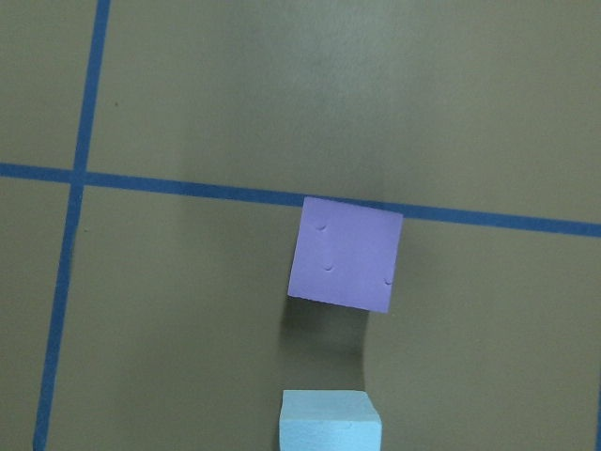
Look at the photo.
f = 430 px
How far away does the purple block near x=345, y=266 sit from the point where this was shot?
25.9 cm
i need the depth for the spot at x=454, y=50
33.0 cm
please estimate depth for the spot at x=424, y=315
31.7 cm
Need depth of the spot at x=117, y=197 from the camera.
32.0 cm
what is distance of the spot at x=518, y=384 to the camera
31.4 cm
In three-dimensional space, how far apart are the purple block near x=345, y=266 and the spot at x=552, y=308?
17.4 cm
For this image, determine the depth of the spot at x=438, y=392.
31.3 cm
